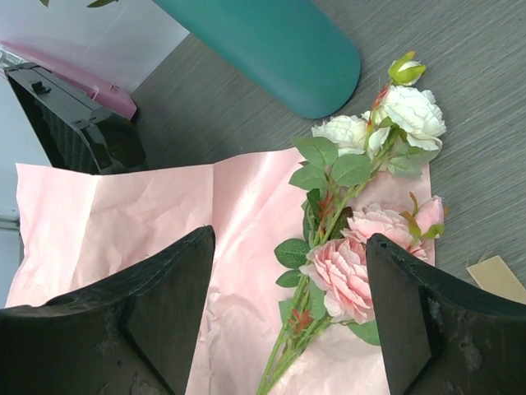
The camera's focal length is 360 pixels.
the black case seen at (89, 137) left/right of gripper	left
L/R offset from the fingertips to the wooden block	right 16 centimetres
approach-axis distance from the gripper tips to the black case seen at (89, 137)	16 centimetres
depth of the wooden block	28 centimetres
